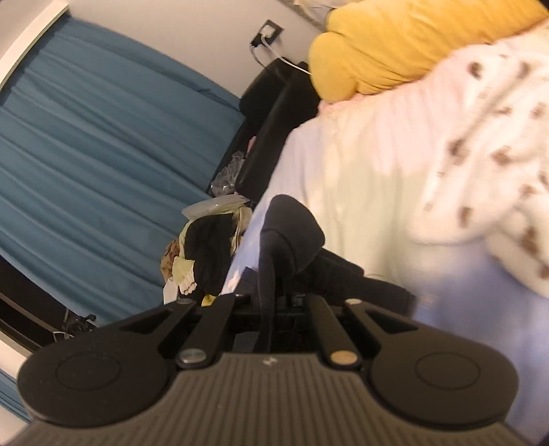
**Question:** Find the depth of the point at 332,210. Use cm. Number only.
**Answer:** 40.0

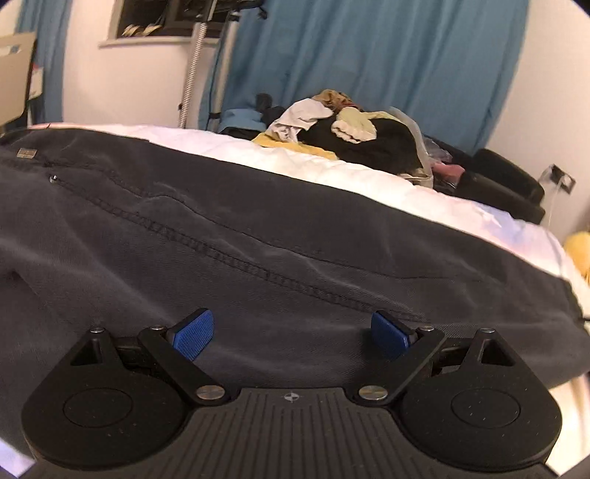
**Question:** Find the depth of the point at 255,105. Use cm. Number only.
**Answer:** 125.7

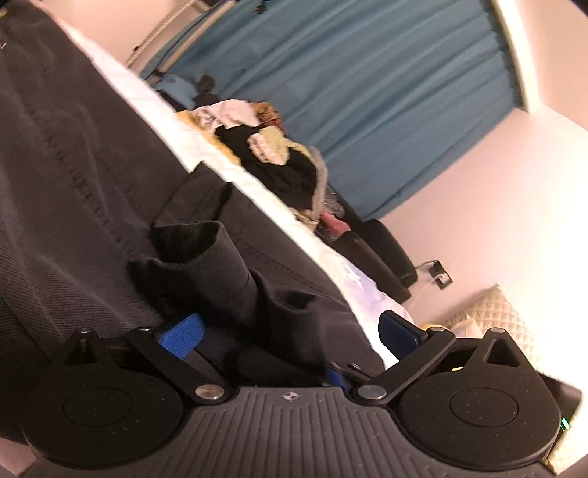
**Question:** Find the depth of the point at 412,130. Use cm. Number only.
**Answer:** 152.7

